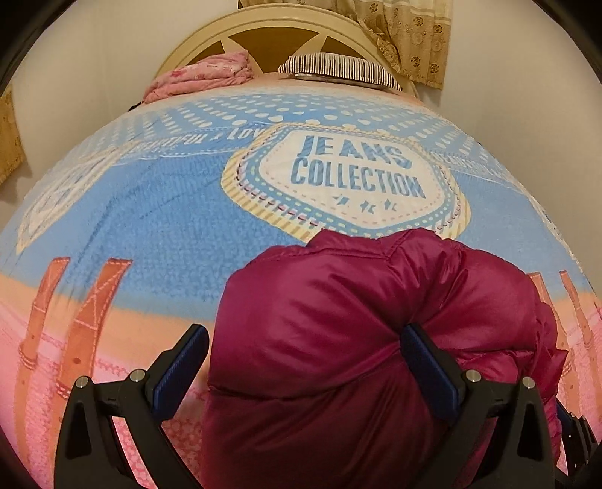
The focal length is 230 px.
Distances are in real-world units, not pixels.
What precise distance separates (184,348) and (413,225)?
21.2cm

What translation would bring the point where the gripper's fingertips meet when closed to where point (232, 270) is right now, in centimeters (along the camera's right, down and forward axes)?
(-4.9, -2.8, 3.2)

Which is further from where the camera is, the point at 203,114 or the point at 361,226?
the point at 203,114

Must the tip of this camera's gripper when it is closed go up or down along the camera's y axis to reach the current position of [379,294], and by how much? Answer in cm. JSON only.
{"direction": "up", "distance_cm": 2.2}

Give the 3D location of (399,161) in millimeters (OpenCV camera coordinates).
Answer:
(142, -144, 298)

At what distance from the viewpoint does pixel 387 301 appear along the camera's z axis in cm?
8.7

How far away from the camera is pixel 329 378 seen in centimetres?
8.1

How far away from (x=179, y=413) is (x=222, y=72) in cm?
120.3

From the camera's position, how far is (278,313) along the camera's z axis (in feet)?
0.256

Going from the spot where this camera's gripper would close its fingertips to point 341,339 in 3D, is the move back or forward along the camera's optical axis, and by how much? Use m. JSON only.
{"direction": "back", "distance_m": 0.049}

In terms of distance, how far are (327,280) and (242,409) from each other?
0.211ft

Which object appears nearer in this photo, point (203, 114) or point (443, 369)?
point (443, 369)

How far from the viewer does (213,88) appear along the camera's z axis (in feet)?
2.487

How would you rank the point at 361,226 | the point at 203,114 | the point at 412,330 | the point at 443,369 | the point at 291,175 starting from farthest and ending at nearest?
the point at 203,114, the point at 291,175, the point at 361,226, the point at 412,330, the point at 443,369

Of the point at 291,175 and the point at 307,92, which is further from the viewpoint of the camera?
the point at 307,92

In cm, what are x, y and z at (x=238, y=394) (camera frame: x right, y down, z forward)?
(-2.6, 5.5, 8.2)

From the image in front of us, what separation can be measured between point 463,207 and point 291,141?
0.842 feet

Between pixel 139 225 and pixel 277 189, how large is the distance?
0.147 m

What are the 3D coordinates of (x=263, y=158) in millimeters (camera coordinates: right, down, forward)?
(-49, -129, 273)

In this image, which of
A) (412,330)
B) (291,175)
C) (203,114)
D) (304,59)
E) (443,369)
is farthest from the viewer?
(304,59)

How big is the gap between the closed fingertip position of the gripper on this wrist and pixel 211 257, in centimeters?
8.6

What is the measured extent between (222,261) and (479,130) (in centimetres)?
201.4

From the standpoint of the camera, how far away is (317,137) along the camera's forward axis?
332 mm

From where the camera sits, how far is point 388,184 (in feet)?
0.828

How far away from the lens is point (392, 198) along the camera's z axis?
0.773 feet

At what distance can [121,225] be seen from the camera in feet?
0.617

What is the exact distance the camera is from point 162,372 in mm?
65
